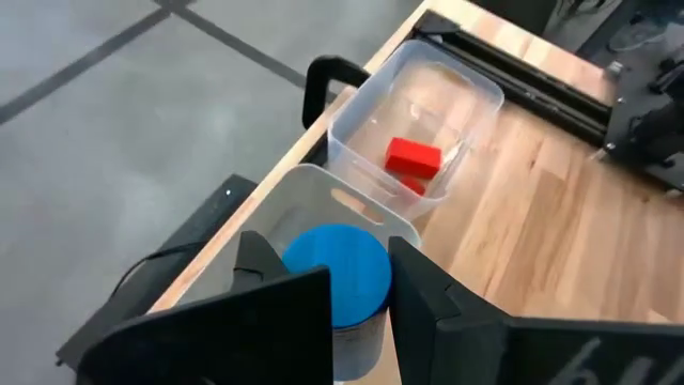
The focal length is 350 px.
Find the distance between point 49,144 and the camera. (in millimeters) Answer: Maybe 1324 mm.
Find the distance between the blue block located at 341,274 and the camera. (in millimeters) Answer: Maybe 90 mm.
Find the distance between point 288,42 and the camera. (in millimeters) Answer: Maybe 1771 mm.
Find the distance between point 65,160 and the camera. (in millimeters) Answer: Maybe 1305 mm.
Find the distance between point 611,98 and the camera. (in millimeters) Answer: Maybe 551 mm.
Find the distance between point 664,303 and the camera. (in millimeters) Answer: Maybe 399 mm.
